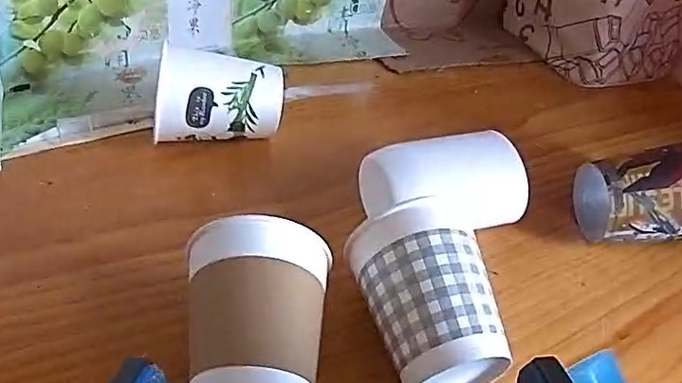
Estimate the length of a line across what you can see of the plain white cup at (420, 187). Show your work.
Actual size ≈ 10.4 cm
Endpoints: (361, 196), (526, 173)
Size in the image = √((526 - 361)² + (196 - 173)²) = 167 px
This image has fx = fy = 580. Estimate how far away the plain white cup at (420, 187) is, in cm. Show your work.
Distance from the camera = focal length · actual size / size in the image = 580 · 10.4 / 167 = 36.1 cm
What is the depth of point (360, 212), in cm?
38.0
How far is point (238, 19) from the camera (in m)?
0.50
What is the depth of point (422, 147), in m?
0.34
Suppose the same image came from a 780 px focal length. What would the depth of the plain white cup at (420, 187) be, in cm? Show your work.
Distance from the camera = focal length · actual size / size in the image = 780 · 10.4 / 167 = 48.6 cm
